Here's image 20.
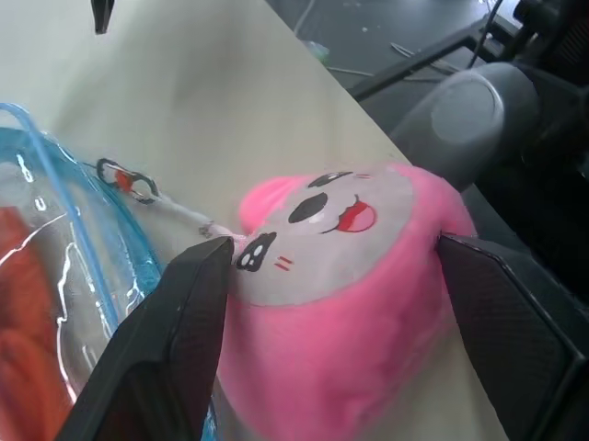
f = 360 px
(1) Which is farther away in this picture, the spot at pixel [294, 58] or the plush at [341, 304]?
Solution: The more distant is the spot at pixel [294, 58].
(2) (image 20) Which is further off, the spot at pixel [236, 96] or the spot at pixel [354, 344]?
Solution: The spot at pixel [236, 96] is deeper.
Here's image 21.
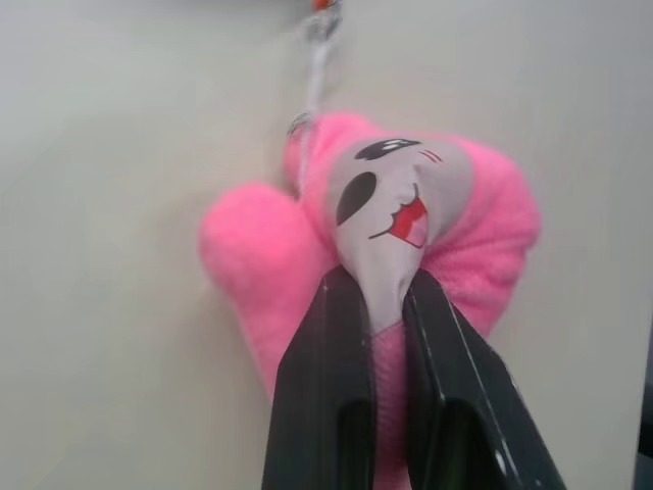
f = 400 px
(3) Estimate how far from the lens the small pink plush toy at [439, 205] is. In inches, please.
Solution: About 3.4 in from the camera.
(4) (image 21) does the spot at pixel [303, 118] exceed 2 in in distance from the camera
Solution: Yes.
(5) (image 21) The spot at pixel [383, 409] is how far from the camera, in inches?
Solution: 2.6 in from the camera.
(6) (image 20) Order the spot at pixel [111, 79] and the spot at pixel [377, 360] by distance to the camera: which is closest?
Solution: The spot at pixel [377, 360] is closest.
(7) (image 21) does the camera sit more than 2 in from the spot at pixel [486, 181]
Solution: Yes.
